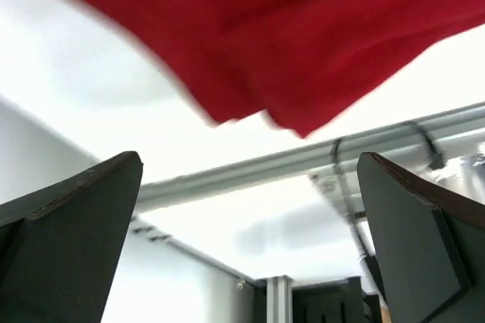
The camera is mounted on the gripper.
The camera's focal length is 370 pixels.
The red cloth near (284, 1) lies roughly 87 millimetres from the fingertips.
